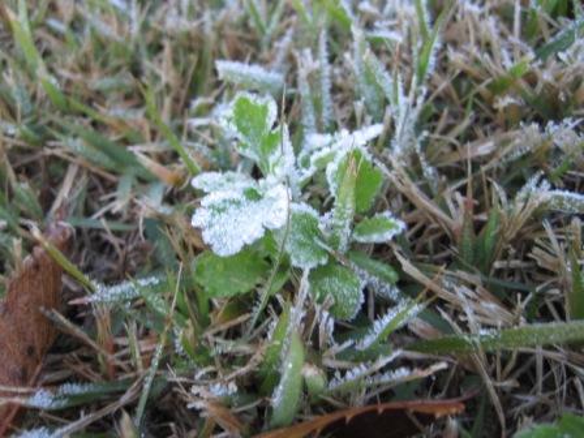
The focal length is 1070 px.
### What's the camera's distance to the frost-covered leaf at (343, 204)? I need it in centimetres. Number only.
24.2

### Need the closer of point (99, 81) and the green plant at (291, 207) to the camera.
green plant at (291, 207)

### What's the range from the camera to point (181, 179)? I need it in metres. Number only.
0.272

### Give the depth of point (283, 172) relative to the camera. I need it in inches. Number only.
10.0

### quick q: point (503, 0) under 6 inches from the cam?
no

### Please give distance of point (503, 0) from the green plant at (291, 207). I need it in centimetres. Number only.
8.9

